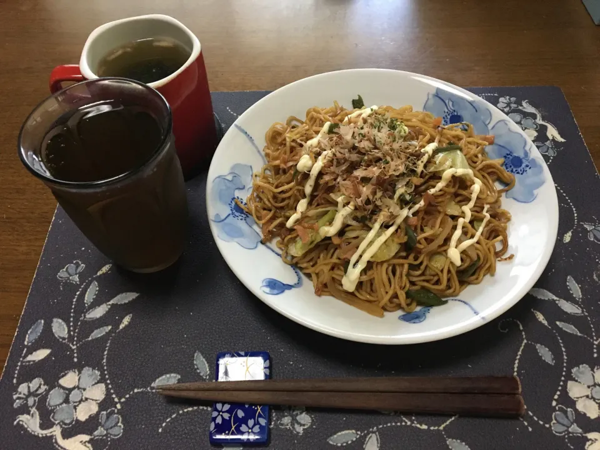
The depth at the plate of yakisoba noodles at <382, 207> is 14.9 inches.
The image puts the pair of chopsticks at a depth of 13.3 inches.
As far as I can tell, the drinking glass is 13.0 inches from the camera.
From where the picture was taken, the white ceramic plate at <329, 309> is about 14.2 inches away.
As the crow flies, the pair of chopsticks at <371, 394> to the drinking glass at <121, 198> is 7.2 inches.
The range from the camera to the red mug is 14.9 inches.
The depth of the wooden chopstick at <373, 402> is 13.2 inches.
